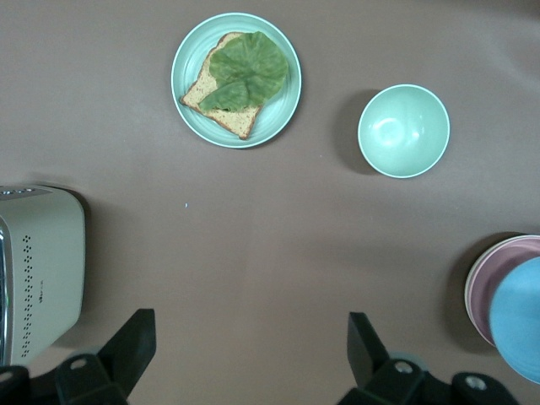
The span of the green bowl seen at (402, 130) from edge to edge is 13.7 cm.
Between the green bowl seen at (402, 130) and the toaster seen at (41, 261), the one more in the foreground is the toaster.
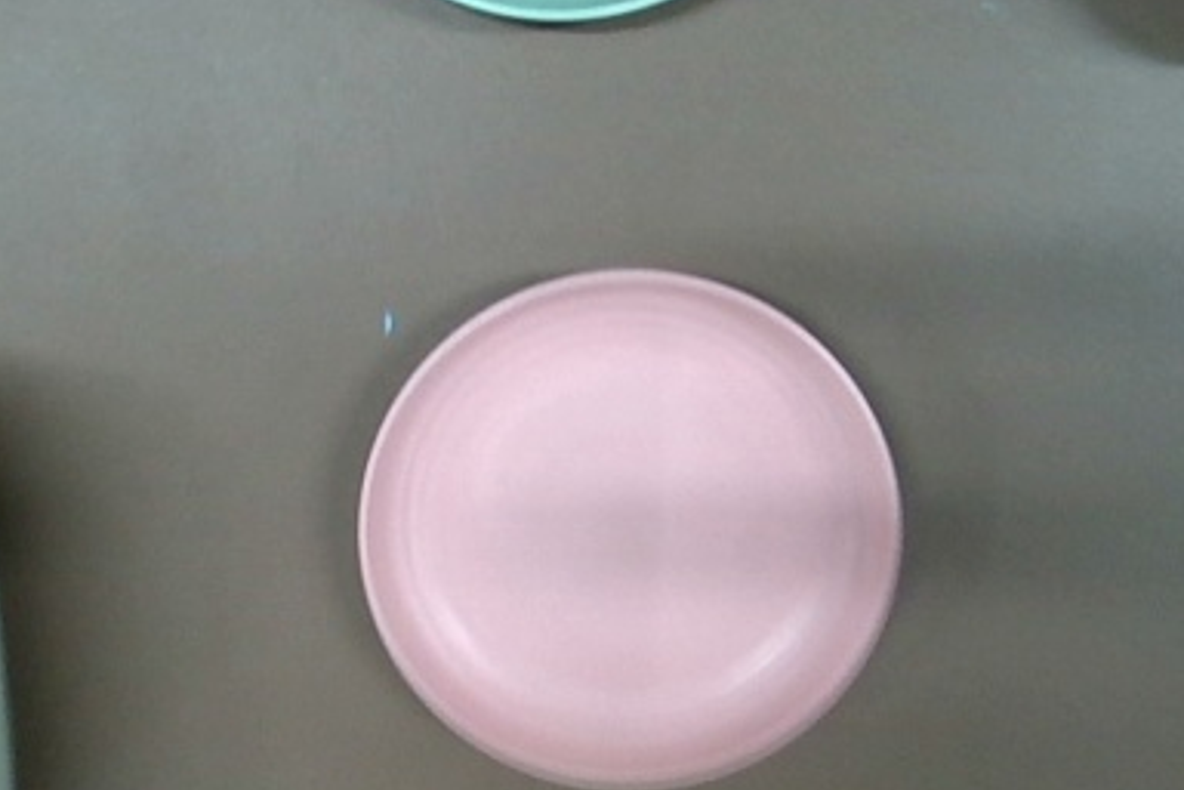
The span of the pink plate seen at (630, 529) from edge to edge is 20.3 cm.
